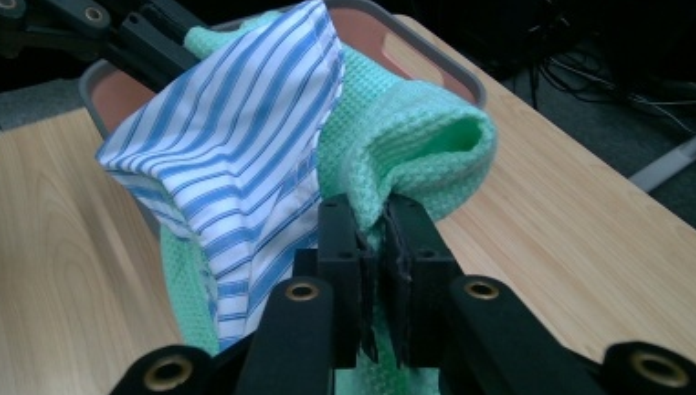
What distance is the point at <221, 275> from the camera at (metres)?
0.125
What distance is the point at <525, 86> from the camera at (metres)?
1.646
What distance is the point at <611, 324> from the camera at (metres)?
0.309
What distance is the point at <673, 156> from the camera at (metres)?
1.439
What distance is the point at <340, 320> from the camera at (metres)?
0.077
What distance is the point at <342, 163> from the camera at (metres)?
0.114
